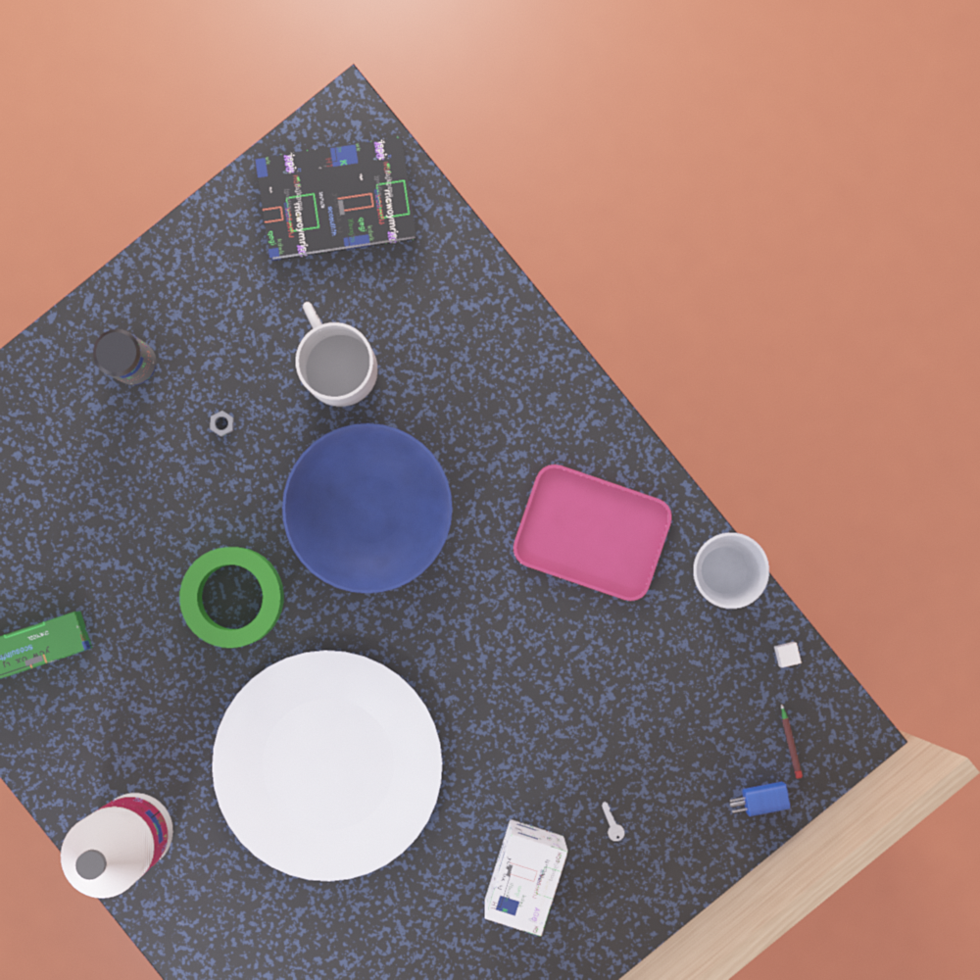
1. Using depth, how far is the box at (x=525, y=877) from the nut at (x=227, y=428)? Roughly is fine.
0.6 m
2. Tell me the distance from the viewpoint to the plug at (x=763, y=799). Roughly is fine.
2.7 m
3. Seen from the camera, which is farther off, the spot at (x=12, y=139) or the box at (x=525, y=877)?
the spot at (x=12, y=139)
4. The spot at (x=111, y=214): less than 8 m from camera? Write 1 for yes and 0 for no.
1
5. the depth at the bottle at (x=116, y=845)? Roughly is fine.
2.5 m
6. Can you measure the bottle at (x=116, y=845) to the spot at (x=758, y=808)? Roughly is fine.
0.7 m
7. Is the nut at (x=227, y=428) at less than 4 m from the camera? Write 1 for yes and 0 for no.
1
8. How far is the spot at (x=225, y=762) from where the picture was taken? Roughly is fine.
2.7 m
